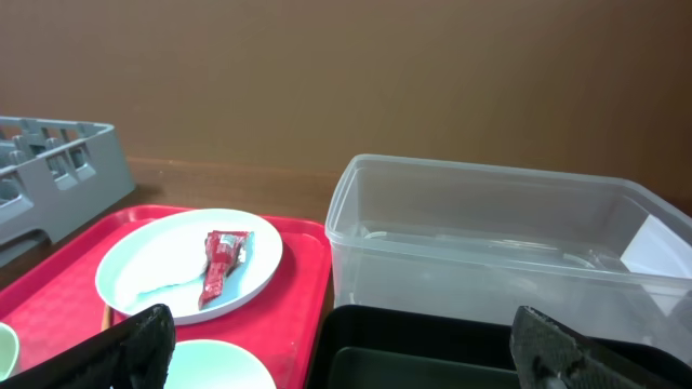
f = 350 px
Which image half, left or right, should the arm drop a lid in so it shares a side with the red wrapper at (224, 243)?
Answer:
Left
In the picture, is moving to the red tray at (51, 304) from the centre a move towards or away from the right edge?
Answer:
Away from
